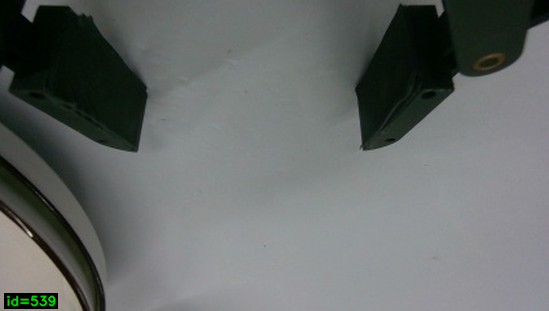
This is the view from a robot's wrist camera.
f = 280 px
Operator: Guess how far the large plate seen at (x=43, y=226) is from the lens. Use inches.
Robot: The large plate seen at (x=43, y=226) sits about 3.3 inches away.
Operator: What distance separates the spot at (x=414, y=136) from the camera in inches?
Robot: The spot at (x=414, y=136) sits about 4.5 inches away.
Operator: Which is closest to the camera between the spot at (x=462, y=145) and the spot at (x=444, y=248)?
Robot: That's the spot at (x=462, y=145).
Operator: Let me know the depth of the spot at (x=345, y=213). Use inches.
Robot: Somewhere near 5.2 inches.
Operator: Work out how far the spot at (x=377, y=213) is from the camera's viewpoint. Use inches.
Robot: 5.2 inches from the camera.
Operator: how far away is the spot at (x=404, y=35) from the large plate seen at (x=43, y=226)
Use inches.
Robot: Estimated: 4.4 inches.
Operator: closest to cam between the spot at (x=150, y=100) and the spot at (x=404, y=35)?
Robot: That would be the spot at (x=404, y=35).
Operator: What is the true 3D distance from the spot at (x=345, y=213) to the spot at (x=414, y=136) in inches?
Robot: Looks like 1.8 inches.
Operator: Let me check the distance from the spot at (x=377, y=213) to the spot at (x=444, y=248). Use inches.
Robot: Straight line: 1.9 inches.
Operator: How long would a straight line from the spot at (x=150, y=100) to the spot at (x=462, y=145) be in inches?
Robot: It comes to 5.0 inches.
